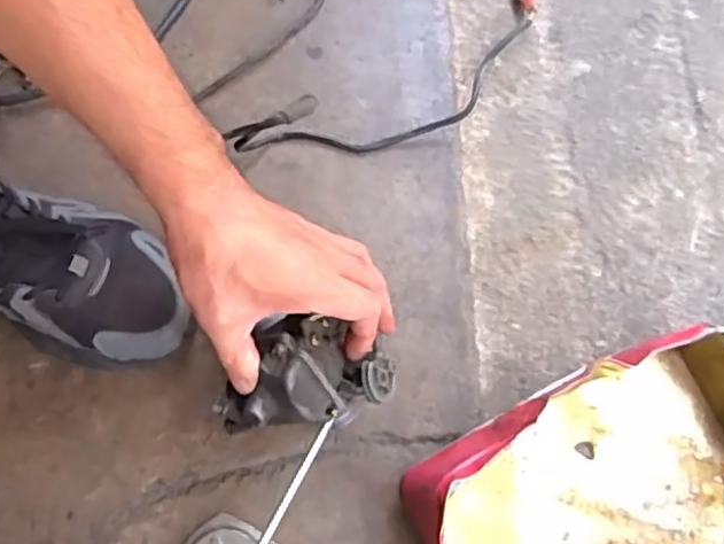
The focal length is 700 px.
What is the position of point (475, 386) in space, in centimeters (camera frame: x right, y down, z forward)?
(8.3, 8.5, 52.4)

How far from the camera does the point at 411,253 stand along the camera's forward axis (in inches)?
21.67

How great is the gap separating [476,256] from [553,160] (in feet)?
0.381

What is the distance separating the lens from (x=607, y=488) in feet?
1.714

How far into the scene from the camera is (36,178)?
541mm

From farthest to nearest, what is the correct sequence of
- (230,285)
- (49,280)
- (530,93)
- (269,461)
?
(530,93)
(269,461)
(49,280)
(230,285)

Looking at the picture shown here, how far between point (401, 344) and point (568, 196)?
199 millimetres

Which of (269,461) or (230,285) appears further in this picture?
(269,461)

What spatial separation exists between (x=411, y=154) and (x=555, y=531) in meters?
0.305

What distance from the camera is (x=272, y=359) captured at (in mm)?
414

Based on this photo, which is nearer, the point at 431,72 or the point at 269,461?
the point at 269,461

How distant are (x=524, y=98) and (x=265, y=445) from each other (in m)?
0.369

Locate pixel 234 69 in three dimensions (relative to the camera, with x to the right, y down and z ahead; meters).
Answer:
(-0.107, -0.169, 0.592)

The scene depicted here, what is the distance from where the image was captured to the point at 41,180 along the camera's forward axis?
1.776 ft

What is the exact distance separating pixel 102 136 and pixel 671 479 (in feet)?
1.525

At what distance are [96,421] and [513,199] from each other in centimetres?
37.1

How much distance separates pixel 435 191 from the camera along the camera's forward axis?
0.572m

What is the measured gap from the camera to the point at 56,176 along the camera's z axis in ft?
1.781

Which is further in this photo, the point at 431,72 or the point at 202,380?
the point at 431,72

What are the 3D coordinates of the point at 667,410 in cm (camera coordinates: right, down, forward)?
(23.1, 10.6, 55.1)

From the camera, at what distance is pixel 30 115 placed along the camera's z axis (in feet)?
1.857

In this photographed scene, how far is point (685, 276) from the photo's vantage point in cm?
60.2

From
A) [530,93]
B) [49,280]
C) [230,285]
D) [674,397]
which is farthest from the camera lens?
[530,93]
